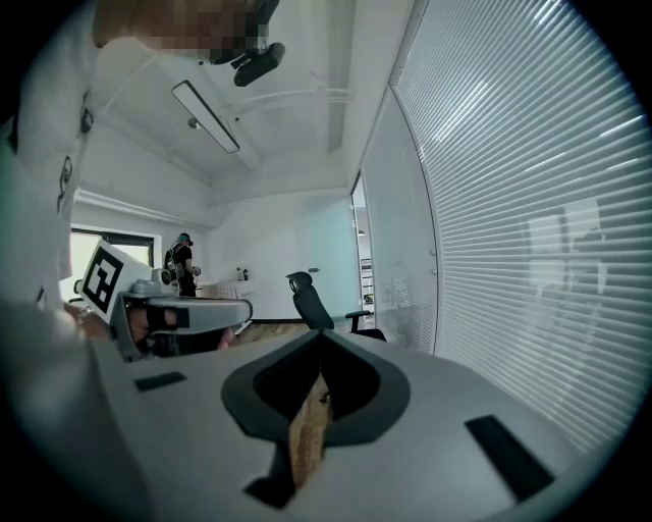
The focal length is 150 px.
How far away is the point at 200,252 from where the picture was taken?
280.7cm

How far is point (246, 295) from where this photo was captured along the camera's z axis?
2.805 m

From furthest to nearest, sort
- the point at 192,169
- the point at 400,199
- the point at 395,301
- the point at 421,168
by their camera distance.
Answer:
the point at 192,169 → the point at 395,301 → the point at 400,199 → the point at 421,168

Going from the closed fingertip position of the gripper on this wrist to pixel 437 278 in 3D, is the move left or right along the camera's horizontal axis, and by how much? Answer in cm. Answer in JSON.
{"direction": "right", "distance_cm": 59.3}

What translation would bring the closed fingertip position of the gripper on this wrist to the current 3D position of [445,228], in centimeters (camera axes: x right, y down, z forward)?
(57.2, -17.5, 50.4)

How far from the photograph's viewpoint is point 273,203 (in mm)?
2924

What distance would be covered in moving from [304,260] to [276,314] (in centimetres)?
118.8

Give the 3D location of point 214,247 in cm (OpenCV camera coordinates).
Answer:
(-237.0, -16.1, 287.2)

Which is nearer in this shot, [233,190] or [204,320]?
[204,320]

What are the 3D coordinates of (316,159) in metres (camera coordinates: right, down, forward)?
(-0.194, -2.042, 2.988)

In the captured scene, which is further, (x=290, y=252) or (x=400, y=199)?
(x=290, y=252)

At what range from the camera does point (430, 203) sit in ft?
2.299

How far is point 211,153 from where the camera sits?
2.292 meters

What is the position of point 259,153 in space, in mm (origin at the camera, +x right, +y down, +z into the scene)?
(-1418, -2176, 2805)

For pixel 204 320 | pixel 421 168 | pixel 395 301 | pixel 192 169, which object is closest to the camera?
pixel 204 320

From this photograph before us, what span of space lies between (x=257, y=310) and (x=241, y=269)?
2.830ft

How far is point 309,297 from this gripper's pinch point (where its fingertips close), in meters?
1.211

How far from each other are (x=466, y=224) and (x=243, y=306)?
2.468 feet

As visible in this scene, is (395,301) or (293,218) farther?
(293,218)

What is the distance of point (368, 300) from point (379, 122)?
9.452ft

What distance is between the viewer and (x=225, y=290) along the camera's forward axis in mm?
2252

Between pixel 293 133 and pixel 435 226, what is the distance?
3034mm

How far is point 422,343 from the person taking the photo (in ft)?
2.656

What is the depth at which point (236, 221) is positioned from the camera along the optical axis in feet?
9.548

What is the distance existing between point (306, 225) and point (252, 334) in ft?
7.211

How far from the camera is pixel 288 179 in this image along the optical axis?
2.964m

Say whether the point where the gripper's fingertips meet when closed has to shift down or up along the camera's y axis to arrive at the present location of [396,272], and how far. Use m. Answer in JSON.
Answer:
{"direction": "down", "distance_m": 0.095}
